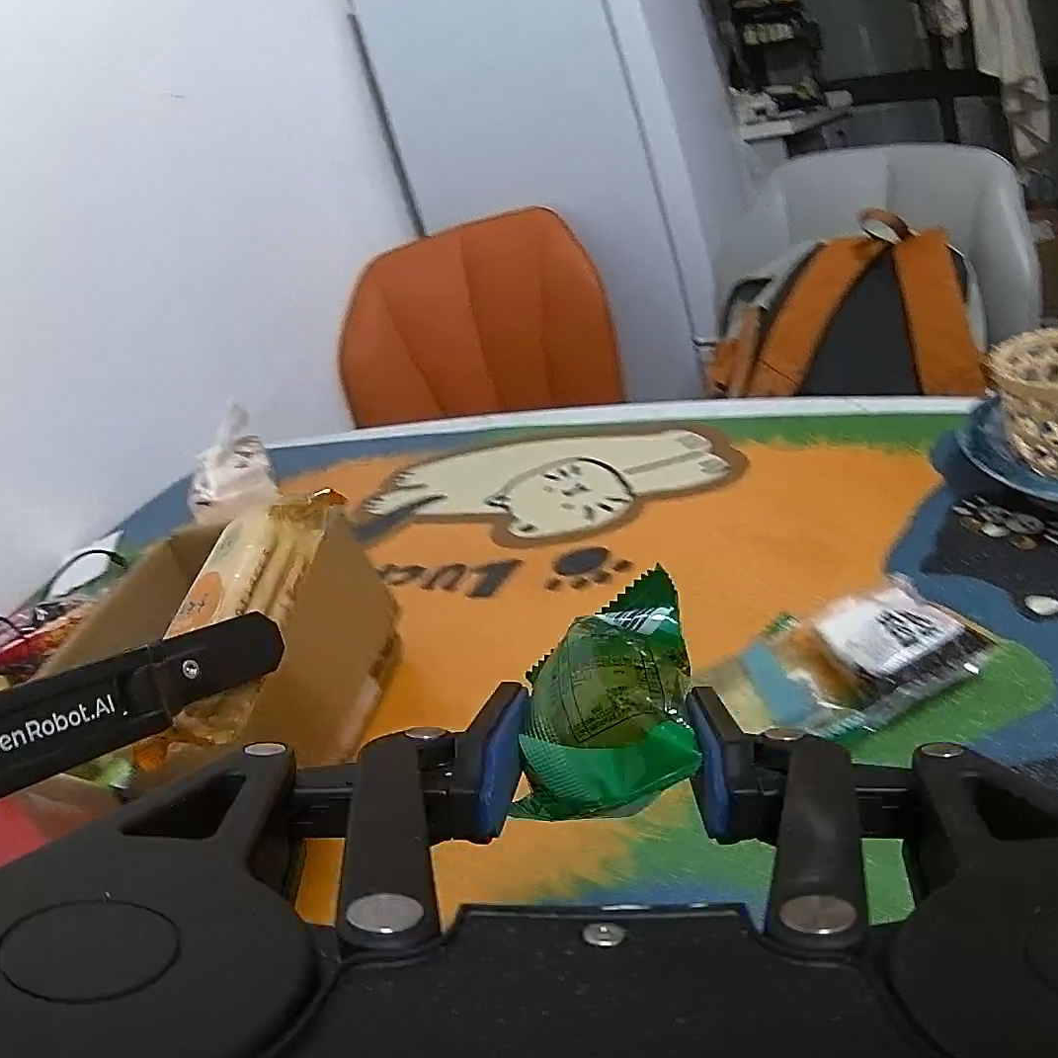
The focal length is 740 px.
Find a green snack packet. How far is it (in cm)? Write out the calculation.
Pixel: (607, 739)
Edge pixels: (530, 703), (690, 683)
Apparent span = √((690 − 530)² + (703 − 683)²) = 161 px
Actual span ≈ 3.0 cm
Distance = focal length × actual span / apparent span = 740 × 3.0 / 161 = 13.8 cm
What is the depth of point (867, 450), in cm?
49.4
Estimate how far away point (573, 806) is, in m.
0.126
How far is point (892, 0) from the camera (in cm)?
237.3
